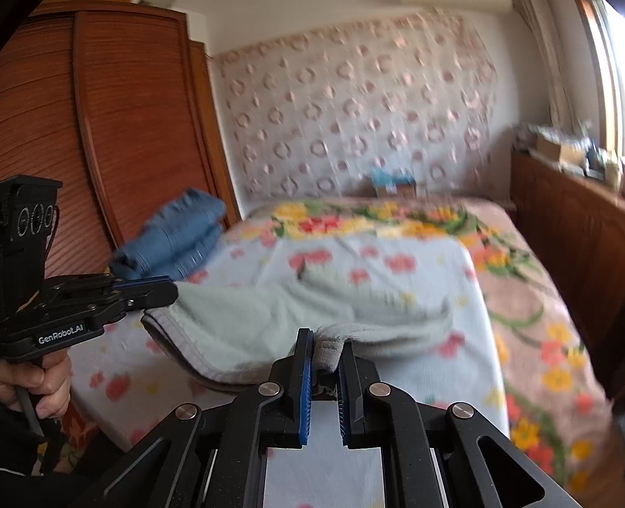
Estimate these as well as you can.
Which lies at a shorter distance from the camera: the spot at (x=269, y=175) or the spot at (x=343, y=228)? Answer in JSON.
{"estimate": "spot at (x=343, y=228)"}
What distance separates the spot at (x=112, y=195) from the camera in metres? Answer in JSON.
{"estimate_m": 0.84}
Is the camera closer to the spot at (x=131, y=79) than to the spot at (x=315, y=68)? Answer in JSON.
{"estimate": true}
Work out how far the spot at (x=508, y=201) is from the camera's viewpoint. Use metres. Answer in JSON.
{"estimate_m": 1.81}
Is the spot at (x=399, y=84) at less than 0.99 m from the camera? Answer in JSON.
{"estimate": false}
